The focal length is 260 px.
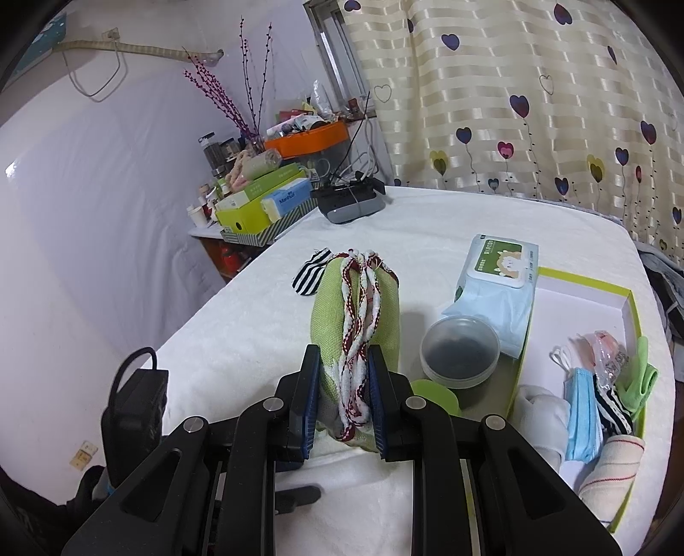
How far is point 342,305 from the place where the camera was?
12.1 centimetres

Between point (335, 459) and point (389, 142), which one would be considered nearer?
point (335, 459)

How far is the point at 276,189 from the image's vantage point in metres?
0.677

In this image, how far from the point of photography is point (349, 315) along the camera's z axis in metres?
0.115

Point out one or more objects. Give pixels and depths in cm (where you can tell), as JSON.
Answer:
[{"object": "wipes pack", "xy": [498, 274], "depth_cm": 22.5}, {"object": "green box", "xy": [629, 308]}, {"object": "round clear tub", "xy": [460, 349]}]

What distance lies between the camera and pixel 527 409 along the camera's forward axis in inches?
5.92

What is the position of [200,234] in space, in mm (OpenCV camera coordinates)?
(-591, -223, 988)

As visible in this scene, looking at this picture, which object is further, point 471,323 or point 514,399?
point 471,323

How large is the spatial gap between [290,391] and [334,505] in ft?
0.557

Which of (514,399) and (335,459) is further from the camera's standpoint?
(335,459)

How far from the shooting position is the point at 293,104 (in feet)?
2.561

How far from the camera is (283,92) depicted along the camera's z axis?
82.6 centimetres

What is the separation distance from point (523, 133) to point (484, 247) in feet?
1.731

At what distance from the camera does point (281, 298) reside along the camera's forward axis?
0.421 m

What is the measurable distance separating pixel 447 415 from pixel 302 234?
0.552 m

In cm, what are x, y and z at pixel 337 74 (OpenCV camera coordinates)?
(-1.2, -75.8, 71.5)

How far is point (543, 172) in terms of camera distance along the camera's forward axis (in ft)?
1.625

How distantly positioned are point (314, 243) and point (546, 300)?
0.428 meters
